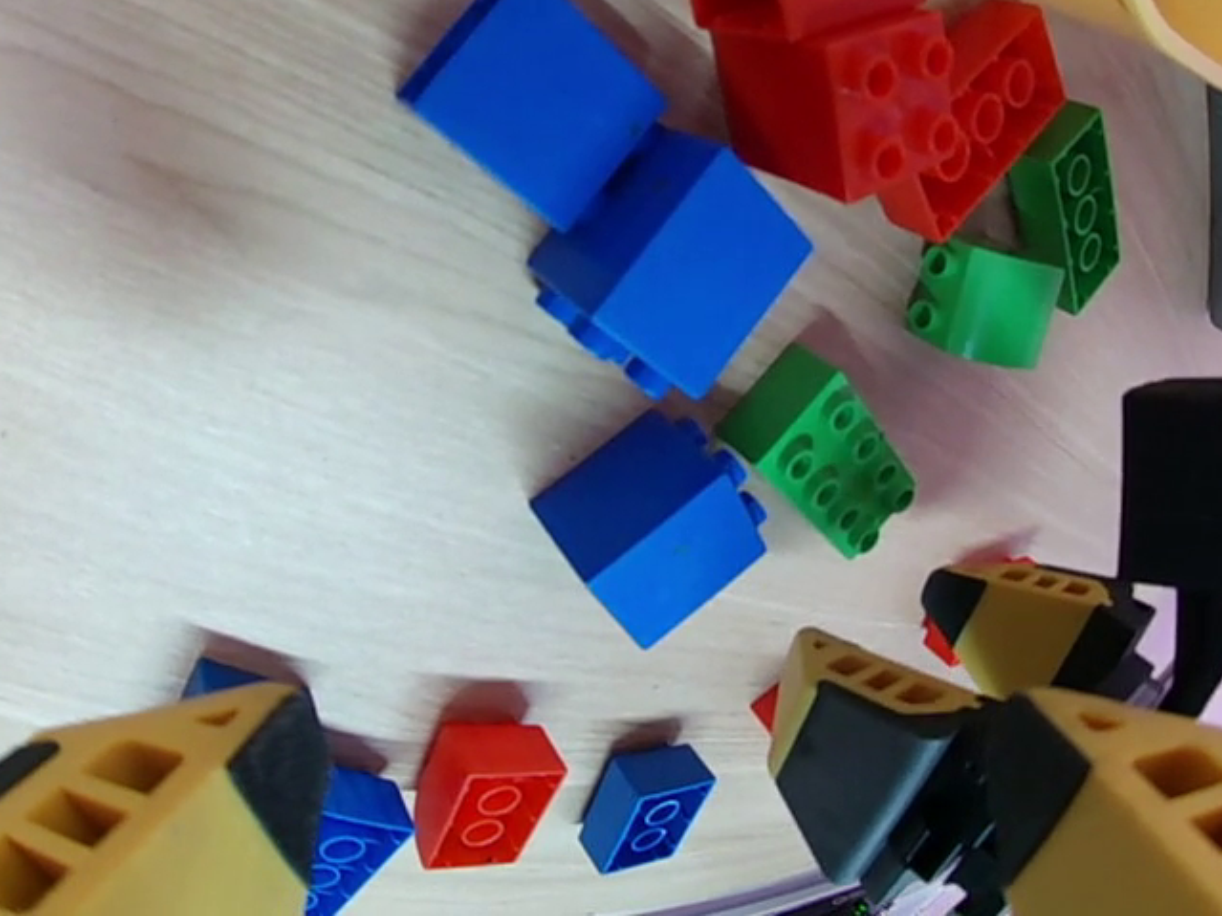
### Is a finger opening of 0.73 inches wide enough for the green brick near (800, 425)? (yes/no)
No.

### quick one: does the green brick near (800, 425) move right or left to get to the glossy blue plastic brick near (524, 83)?
Left.

### Against the green brick near (800, 425) as a reference, what is the depth of the glossy blue plastic brick near (524, 83) relative to the camera? Answer farther or closer.
Closer.

### To drag the blue lego near (668, 276) across to the green brick near (800, 425), does it go up or down in the image?
Down.

### Hey, can you tell me if the blue lego near (668, 276) is narrower than 0.8 inches? (yes/no)
No.

### From the glossy blue plastic brick near (524, 83) to the blue lego near (668, 276): what is the 3D move in camera-relative left/right, up/down and forward/back? Report lengths in inches.
Right by 1.0 inches / down by 1.3 inches / forward by 0.5 inches.

